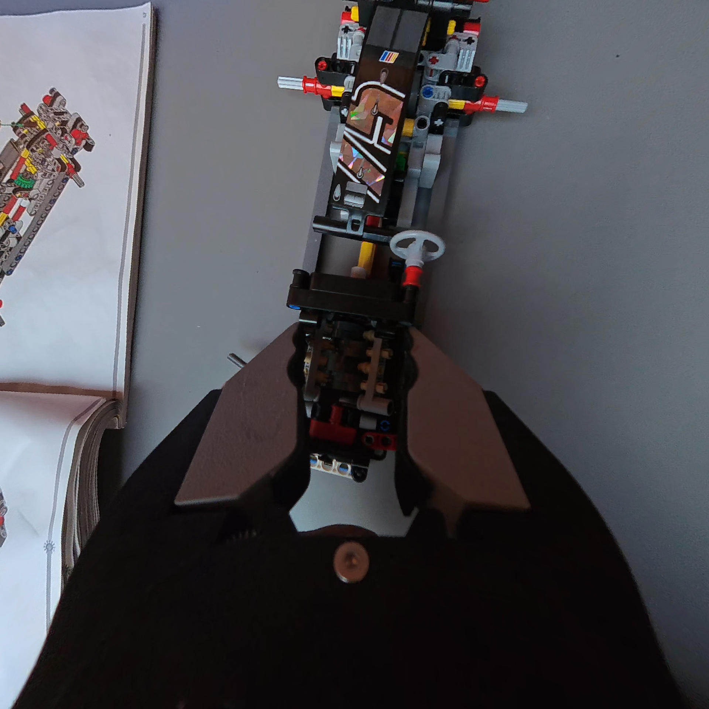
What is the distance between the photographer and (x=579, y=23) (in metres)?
0.176

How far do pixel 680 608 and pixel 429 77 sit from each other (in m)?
0.294

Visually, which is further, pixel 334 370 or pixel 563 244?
pixel 563 244

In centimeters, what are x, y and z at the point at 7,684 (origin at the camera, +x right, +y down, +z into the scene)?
(-16.9, 16.1, 14.5)

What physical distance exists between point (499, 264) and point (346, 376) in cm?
11.1

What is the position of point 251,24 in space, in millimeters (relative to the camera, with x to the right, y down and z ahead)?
(-66, -213, 192)

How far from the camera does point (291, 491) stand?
7.3 cm

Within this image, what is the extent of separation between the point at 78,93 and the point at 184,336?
0.580 ft

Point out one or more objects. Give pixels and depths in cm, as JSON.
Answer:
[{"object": "open instruction booklet", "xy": [69, 268], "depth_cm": 18.2}, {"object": "smooth grey counter", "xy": [575, 268], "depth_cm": 16.6}]

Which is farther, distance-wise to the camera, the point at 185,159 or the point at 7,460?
the point at 185,159

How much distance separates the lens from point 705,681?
0.474 ft

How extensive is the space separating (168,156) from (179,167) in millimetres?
11

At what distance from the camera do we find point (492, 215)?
0.564 ft

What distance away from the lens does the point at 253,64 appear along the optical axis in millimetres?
190

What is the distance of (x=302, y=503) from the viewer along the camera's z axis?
6.55 inches

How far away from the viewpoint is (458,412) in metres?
0.084

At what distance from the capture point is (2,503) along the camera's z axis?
15.3 cm

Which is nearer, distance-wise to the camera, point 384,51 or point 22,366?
point 384,51
